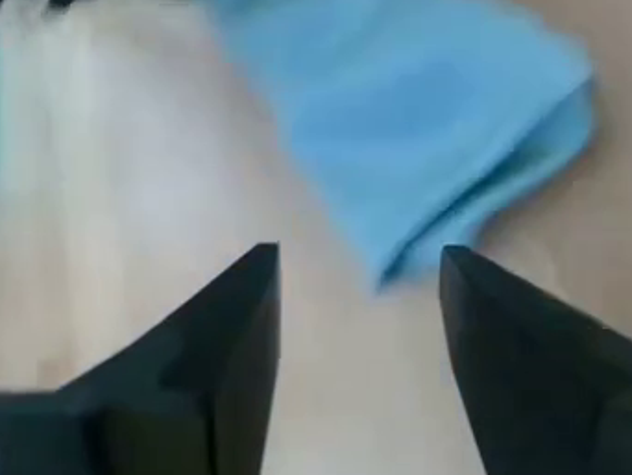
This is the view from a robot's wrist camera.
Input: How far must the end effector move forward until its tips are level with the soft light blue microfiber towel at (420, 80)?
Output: 6.2 centimeters
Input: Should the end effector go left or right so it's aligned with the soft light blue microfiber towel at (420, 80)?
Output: Right
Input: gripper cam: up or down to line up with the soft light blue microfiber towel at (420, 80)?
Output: Up
